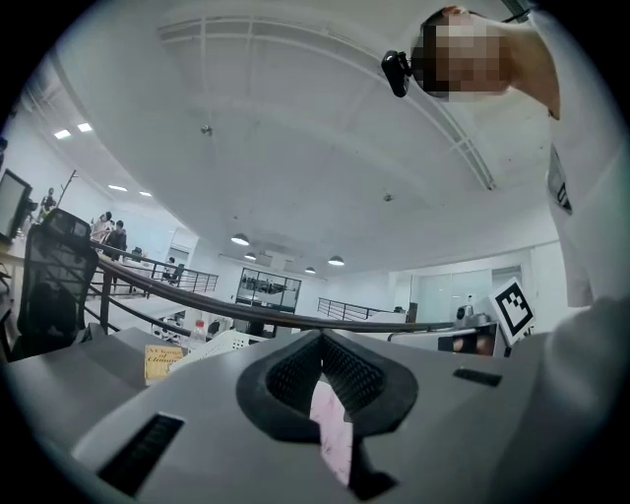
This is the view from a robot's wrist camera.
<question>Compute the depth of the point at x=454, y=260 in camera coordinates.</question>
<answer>104.5 inches</answer>
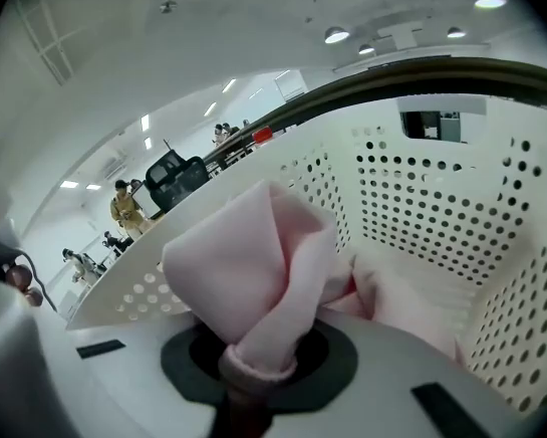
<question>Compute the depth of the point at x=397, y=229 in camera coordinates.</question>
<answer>6.7 inches</answer>
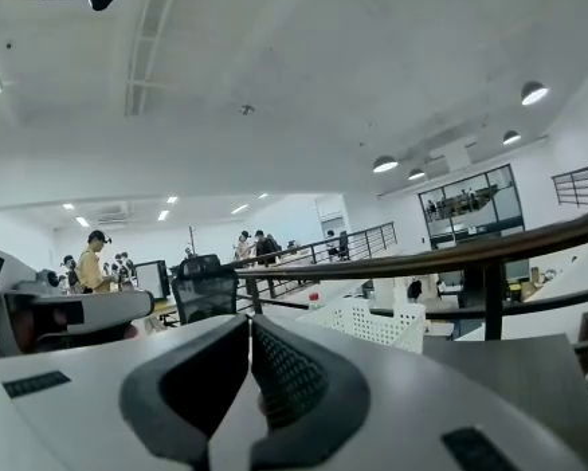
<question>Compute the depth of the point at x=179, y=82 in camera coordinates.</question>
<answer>76.9 inches</answer>
